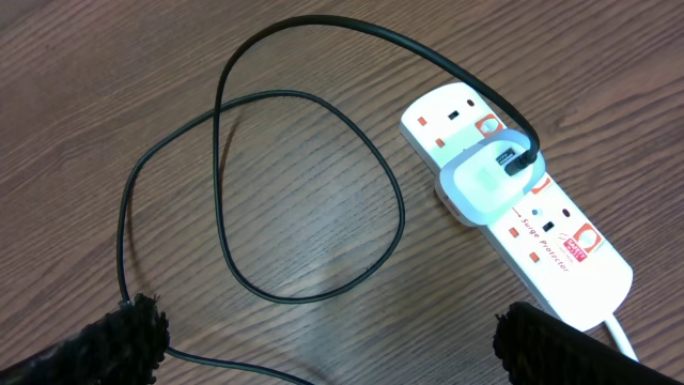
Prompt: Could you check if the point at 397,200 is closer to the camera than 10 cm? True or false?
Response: false

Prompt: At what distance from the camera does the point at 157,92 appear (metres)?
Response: 0.327 m

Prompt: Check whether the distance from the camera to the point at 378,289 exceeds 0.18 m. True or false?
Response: true

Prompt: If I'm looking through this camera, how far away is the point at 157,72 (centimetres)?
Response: 33.0 cm

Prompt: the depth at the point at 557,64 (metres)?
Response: 0.297 m

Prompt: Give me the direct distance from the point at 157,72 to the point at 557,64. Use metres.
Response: 0.365 m

